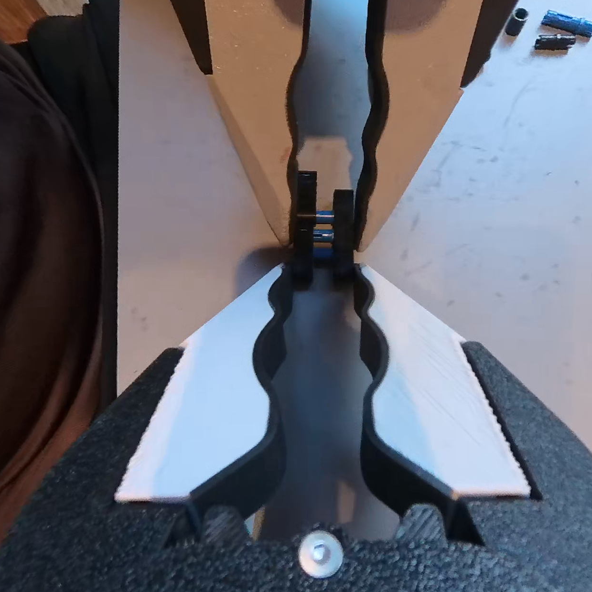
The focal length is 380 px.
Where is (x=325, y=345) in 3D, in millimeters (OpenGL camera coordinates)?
(11, -20, -148)

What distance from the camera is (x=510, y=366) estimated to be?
142 millimetres

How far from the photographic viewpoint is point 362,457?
0.082m

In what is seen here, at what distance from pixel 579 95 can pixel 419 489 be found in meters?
0.193

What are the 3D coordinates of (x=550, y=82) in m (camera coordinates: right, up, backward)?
(0.115, 0.096, -0.170)

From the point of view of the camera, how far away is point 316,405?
0.470 feet

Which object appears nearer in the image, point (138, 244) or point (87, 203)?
point (138, 244)

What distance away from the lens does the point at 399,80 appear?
106mm

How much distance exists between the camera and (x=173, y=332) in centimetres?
15.4

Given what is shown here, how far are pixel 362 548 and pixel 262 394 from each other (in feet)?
0.122

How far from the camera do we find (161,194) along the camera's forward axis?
0.168m

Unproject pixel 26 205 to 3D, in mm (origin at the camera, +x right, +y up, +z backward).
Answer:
(-135, 45, -205)

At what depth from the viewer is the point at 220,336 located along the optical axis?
0.099m

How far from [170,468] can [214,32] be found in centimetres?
10.1

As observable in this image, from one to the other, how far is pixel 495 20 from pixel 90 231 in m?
0.228

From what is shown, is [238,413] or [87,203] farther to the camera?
[87,203]

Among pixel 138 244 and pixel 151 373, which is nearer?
pixel 151 373

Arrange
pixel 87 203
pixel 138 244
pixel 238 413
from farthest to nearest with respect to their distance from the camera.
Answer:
pixel 87 203 → pixel 138 244 → pixel 238 413

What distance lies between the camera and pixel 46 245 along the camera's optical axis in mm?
211

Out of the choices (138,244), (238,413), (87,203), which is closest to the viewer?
(238,413)

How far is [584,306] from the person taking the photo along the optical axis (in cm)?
14.5

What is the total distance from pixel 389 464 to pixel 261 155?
0.093 meters

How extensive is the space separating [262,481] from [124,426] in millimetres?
28
